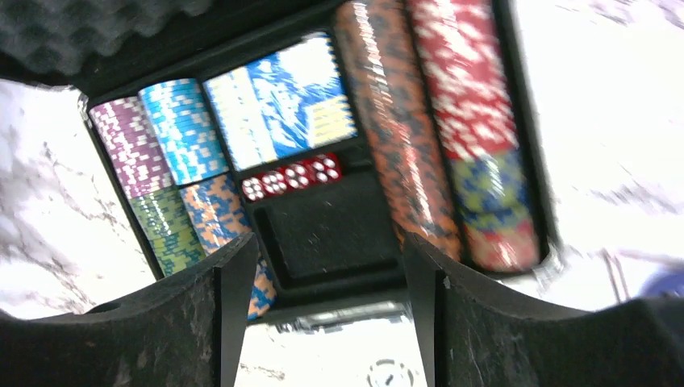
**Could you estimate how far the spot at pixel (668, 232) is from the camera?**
23.2 centimeters.

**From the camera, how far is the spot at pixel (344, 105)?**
22.3 centimeters.

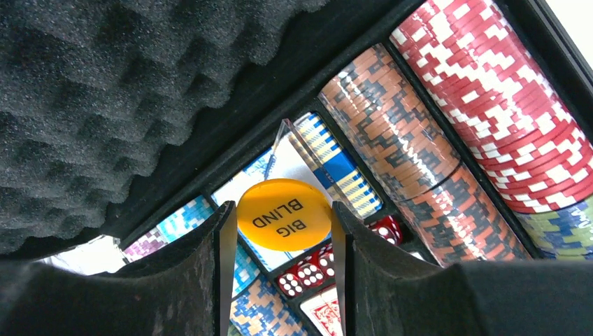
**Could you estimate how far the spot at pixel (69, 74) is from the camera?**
9.6 centimeters.

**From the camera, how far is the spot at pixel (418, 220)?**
14.9 centimeters.

